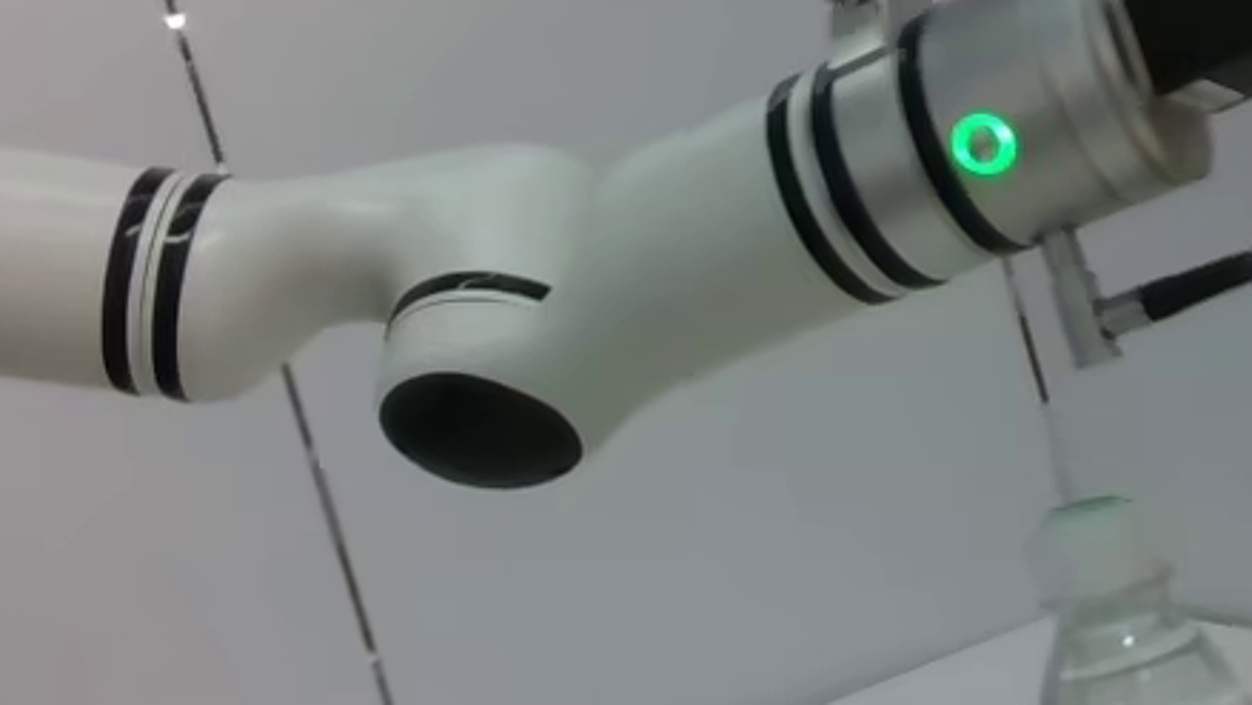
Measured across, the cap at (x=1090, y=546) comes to 3.1 centimetres.
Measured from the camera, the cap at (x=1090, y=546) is 39.3 centimetres away.
